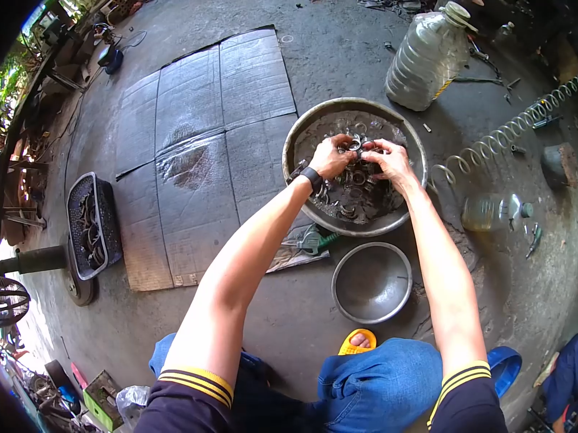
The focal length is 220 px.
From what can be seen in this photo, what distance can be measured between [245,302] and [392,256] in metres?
0.384

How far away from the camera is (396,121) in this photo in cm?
45.4

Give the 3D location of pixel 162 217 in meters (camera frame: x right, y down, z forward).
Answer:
(-0.369, 0.003, 0.572)

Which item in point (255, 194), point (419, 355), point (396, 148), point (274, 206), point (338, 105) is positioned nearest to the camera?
point (419, 355)

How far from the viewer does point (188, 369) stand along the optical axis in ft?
0.510

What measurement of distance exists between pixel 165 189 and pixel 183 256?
7.80 inches

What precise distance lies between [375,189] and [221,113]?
0.463 m

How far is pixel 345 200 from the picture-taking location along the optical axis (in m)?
0.485

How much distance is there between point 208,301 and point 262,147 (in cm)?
42.2

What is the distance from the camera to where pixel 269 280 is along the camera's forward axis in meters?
0.545

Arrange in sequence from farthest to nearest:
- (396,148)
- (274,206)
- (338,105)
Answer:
(338,105) → (396,148) → (274,206)

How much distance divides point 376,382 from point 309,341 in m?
0.359

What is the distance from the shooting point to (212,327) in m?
0.196

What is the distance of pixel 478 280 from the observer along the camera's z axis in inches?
18.88

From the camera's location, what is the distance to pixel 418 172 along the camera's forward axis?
0.455m

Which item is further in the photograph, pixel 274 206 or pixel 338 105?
pixel 338 105

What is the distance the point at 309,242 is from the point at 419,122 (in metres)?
0.455

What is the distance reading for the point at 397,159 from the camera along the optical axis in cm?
36.8

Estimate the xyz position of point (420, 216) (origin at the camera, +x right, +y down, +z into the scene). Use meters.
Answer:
(0.215, -0.001, 0.319)

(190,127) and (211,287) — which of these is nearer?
(211,287)

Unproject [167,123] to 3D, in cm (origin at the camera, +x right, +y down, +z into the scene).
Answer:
(-39.2, -29.3, 58.4)

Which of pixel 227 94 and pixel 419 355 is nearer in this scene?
pixel 419 355

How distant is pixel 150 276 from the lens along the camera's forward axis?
22.27 inches
